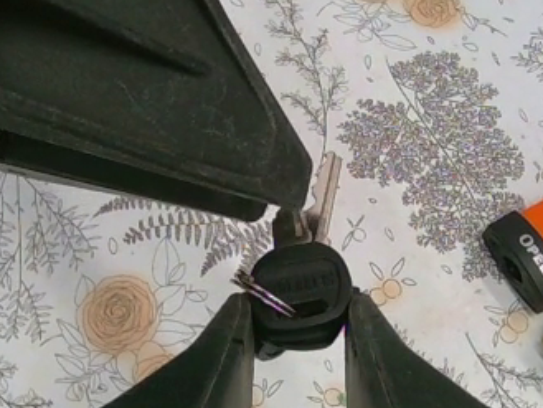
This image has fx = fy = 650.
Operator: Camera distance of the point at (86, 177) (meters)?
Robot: 0.183
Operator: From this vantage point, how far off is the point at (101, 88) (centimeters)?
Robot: 13.5
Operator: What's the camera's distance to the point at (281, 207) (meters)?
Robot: 0.148
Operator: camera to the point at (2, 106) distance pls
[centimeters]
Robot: 11.9
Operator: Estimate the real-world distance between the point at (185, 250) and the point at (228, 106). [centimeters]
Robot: 19.6
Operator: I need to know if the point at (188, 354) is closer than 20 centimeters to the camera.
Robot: yes
